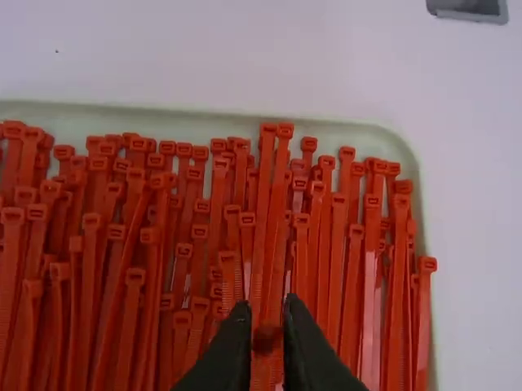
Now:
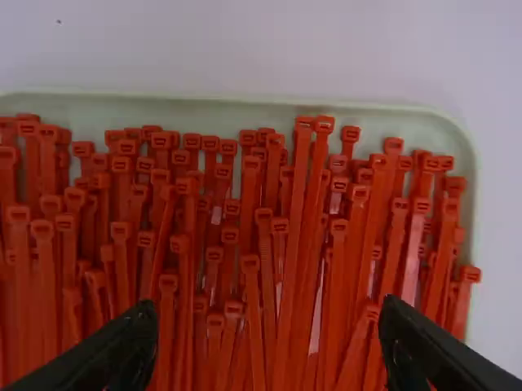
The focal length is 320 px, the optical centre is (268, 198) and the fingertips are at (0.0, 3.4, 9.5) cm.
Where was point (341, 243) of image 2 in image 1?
[304, 236]
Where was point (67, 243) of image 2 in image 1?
[35, 233]
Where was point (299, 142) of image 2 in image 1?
[264, 146]
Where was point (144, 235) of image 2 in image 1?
[116, 227]
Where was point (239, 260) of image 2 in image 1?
[208, 255]
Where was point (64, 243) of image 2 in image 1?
[32, 232]
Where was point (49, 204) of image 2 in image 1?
[23, 194]
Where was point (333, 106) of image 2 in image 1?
[293, 118]
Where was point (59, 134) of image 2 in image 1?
[42, 137]
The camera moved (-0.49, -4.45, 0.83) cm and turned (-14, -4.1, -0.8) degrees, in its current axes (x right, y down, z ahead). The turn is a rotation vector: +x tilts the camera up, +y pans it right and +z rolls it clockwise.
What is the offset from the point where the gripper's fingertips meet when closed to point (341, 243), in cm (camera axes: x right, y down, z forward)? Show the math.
In image 1: (304, 236)
Lens distortion: small
Corrected for the turn = (304, 236) rotated by (14, 4.1, 0.8) degrees = (328, 158)
Shift in y = 158 - 243 = -85 px
Pixels from centre = 158 - 198 = -40 px
Depth = (focal length · move down - pixels from centre · move ahead) / shift = (320 · (-4.45) - (-40) · 0.83) / (-85) = (-1424 - (-33.2)) / (-85) = -1390.8 / (-85) = 16.4 cm
Right of the camera = (x - centre x) · depth / focal length = (341 - 268) · 16.4 / 320 = 3.7 cm
Down from the camera = (y - centre y) · depth / focal length = (243 - 198) · 16.4 / 320 = 2.3 cm
Offset = (right, down, depth) - fingertips = (3.7, 2.3, 16.4) - (0.0, 3.4, 9.5) = (3.7, -1.1, 6.9) cm
Would closing now pinch that exact spot? no
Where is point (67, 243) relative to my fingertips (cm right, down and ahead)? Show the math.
In image 1: (35, 233)
Lens distortion: small
Corrected for the turn = (35, 233) rotated by (14, 4.1, 0.8) degrees = (68, 152)
Shift in y = 152 - 243 = -91 px
Pixels from centre = 152 - 198 = -46 px
Depth = (focal length · move down - pixels from centre · move ahead) / shift = (320 · (-4.45) - (-46) · 0.83) / (-91) = (-1424 - (-38.18)) / (-91) = -1385.82 / (-91) = 15.2 cm
Right of the camera ≈ -9.7 cm
Down from the camera ≈ 2.2 cm
Offset = (right, down, depth) - fingertips = (-9.7, 2.2, 15.2) - (0.0, 3.4, 9.5) = (-9.7, -1.2, 5.7) cm
Would closing now pinch that exact spot? no
